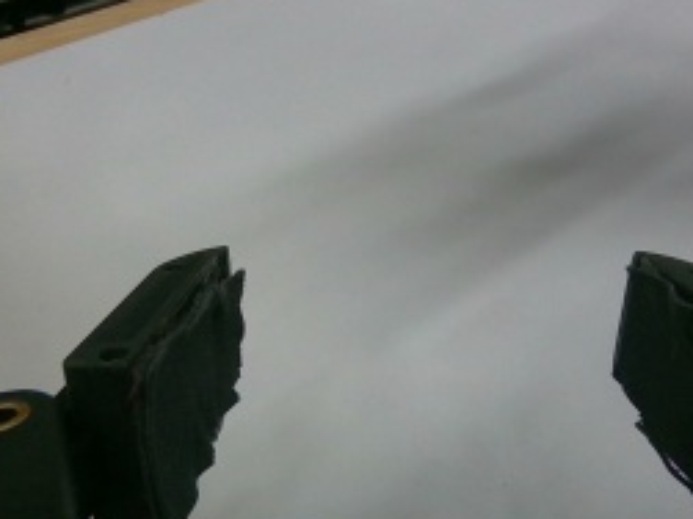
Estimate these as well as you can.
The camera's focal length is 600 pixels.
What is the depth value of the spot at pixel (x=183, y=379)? The depth is 0.080 m.
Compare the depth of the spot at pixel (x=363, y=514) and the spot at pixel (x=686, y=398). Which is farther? The spot at pixel (x=363, y=514) is farther.
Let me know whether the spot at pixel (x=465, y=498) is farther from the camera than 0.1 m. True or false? True.
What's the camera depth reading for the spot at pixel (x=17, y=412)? About 0.071 m from the camera.
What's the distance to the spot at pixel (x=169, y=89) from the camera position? The spot at pixel (x=169, y=89) sits about 0.357 m away.
